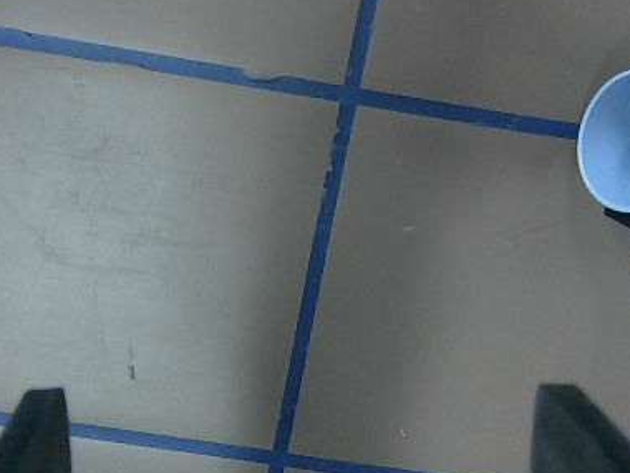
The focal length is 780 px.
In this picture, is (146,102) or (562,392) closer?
(562,392)

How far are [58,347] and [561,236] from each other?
1.041 feet

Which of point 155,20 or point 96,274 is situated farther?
point 96,274

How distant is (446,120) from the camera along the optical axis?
1.525 ft

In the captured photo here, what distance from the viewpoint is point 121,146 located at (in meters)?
0.449

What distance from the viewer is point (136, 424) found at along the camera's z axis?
1.614 feet

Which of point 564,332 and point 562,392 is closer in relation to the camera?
point 562,392

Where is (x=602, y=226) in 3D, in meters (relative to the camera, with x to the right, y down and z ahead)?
(0.174, -0.006, 0.491)

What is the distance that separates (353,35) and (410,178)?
0.091 meters

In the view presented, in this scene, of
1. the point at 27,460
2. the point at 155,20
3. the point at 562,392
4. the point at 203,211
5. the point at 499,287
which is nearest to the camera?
the point at 27,460

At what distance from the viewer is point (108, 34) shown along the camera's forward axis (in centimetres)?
43.3

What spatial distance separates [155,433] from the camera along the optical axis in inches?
19.50

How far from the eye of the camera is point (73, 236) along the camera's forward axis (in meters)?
0.459

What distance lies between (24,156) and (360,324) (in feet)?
0.750

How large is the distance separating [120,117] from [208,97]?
53mm

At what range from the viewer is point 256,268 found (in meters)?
0.475

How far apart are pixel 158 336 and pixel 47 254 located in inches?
3.33

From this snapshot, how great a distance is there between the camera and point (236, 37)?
44.1 centimetres

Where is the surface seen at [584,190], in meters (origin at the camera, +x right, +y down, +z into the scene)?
(0.162, -0.028, 0.484)

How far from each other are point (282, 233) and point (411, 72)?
12.1 cm

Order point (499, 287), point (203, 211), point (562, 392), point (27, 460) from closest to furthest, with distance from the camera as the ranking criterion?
point (27, 460) < point (562, 392) < point (203, 211) < point (499, 287)

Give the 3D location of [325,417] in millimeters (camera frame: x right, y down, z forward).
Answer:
(6, 116, 503)

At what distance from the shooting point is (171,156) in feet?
1.487
